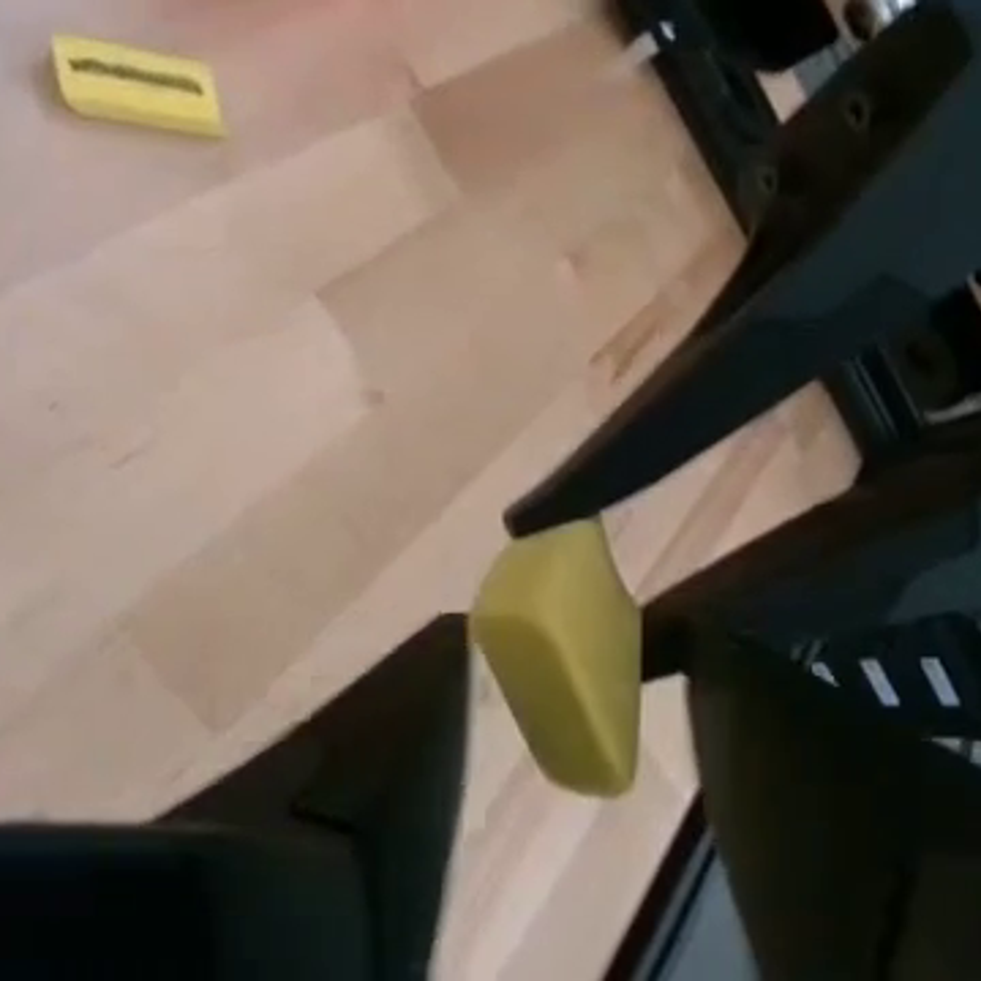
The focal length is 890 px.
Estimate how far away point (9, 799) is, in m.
0.232
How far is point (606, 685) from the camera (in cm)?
10.6
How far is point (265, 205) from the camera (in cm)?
32.2
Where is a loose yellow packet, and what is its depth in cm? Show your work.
Location: (137, 85)
Edges: (55, 73), (219, 100)
Apparent span = √((219 − 55)² + (100 − 73)²) = 166 px
True span ≈ 5.2 cm
Depth = focal length × true span / apparent span = 890 × 5.2 / 166 = 27.9 cm
